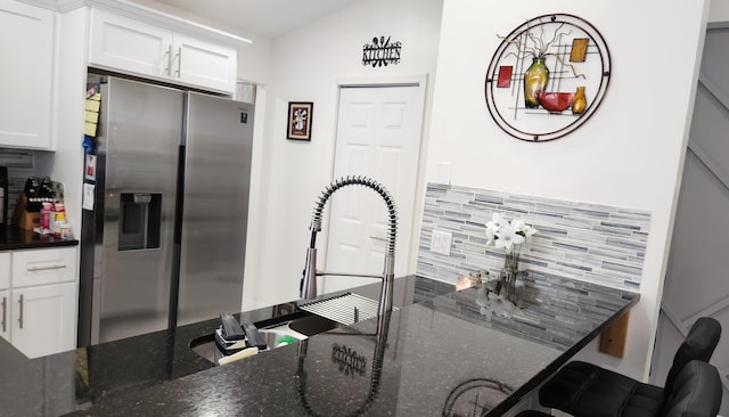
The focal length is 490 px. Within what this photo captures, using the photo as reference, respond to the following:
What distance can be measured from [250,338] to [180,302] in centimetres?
200

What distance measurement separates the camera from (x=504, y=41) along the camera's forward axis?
2.23m

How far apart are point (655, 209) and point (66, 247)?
9.44ft

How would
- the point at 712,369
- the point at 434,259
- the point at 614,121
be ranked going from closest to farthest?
1. the point at 712,369
2. the point at 614,121
3. the point at 434,259

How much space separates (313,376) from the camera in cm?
91

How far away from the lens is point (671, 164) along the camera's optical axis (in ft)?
6.15

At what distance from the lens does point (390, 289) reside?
147cm

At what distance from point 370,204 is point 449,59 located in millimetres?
1446

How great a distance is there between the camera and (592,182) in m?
2.04

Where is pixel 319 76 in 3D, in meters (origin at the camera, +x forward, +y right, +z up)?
(3.84, -0.35, 1.03)

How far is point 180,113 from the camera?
9.56ft

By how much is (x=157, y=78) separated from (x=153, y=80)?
6 cm

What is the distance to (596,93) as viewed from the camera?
6.60 feet

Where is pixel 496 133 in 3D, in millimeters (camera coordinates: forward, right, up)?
(2271, 610, 346)

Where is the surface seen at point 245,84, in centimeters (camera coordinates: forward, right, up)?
(406, -99, 102)

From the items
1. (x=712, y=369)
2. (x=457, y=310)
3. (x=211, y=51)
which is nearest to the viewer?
(x=712, y=369)

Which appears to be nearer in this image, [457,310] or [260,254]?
[457,310]

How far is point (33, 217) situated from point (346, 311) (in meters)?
2.15

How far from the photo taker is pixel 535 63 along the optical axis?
2.13m

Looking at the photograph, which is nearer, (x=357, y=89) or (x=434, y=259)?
(x=434, y=259)

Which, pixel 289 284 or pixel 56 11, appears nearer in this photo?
pixel 56 11

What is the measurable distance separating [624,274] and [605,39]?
0.95 meters

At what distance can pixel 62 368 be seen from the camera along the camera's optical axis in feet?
3.66
